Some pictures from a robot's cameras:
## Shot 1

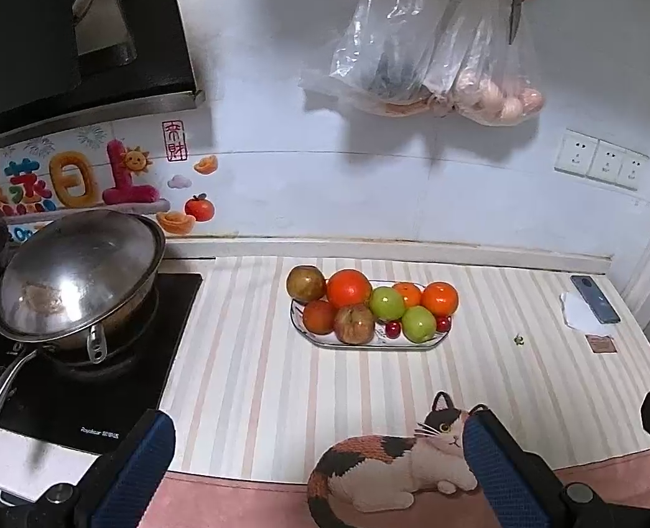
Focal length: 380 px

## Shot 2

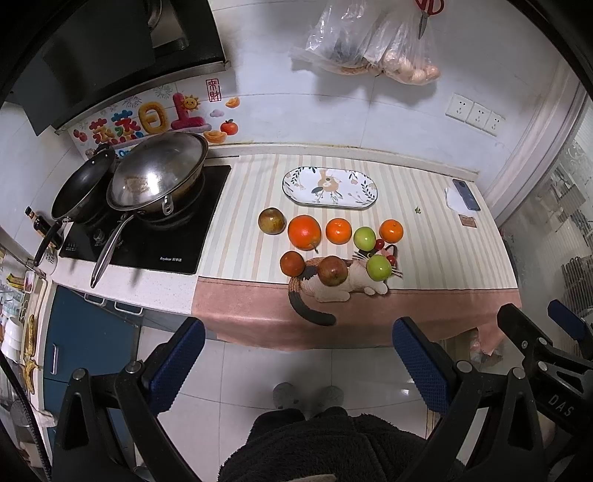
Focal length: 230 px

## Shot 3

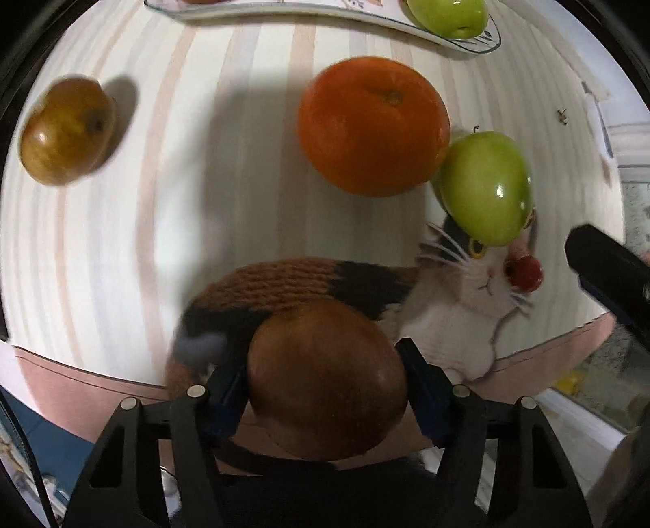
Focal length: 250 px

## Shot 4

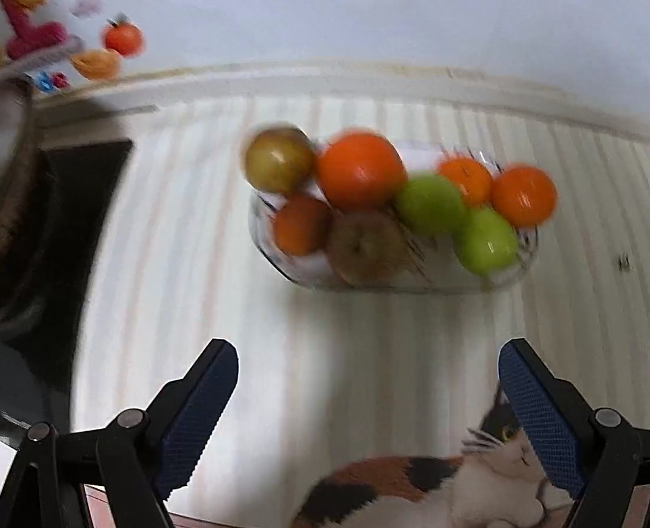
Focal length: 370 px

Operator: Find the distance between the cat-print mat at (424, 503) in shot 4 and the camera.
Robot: Looks like 10.1 in.
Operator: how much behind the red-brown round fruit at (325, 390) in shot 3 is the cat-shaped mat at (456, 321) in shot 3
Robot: The cat-shaped mat at (456, 321) in shot 3 sits 2.7 in further back.
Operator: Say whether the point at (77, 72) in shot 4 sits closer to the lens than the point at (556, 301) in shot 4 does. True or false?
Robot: False
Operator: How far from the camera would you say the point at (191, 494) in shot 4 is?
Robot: I'd estimate 10.4 in.
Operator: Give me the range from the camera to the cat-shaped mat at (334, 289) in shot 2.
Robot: The camera is 20.1 in from the cat-shaped mat at (334, 289) in shot 2.
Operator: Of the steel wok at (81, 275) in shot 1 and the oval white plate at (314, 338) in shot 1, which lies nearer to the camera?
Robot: The steel wok, I think.
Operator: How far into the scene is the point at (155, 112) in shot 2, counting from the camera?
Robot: The camera is 22.4 in from the point at (155, 112) in shot 2.
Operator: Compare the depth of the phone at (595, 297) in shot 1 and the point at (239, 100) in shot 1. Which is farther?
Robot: Probably the phone at (595, 297) in shot 1.
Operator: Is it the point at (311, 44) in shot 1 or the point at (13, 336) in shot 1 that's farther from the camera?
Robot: Farther: the point at (311, 44) in shot 1
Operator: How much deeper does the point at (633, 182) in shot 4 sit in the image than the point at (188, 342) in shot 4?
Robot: Roughly 2.3 in farther from the camera.
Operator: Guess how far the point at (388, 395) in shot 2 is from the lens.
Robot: Somewhere near 40.4 in.
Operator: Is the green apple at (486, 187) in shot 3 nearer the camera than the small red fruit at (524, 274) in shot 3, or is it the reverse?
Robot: The green apple is in front.
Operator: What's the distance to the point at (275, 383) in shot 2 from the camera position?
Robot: Depth: 42.3 in.
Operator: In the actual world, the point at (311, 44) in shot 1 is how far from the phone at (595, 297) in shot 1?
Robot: Approximately 31.8 in.
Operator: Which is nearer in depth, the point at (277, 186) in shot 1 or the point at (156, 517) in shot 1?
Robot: The point at (156, 517) in shot 1 is in front.
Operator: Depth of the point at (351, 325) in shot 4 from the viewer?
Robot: Depth: 12.7 in.
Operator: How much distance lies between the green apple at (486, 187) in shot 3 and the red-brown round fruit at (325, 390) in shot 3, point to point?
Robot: Best guess: 4.1 in.
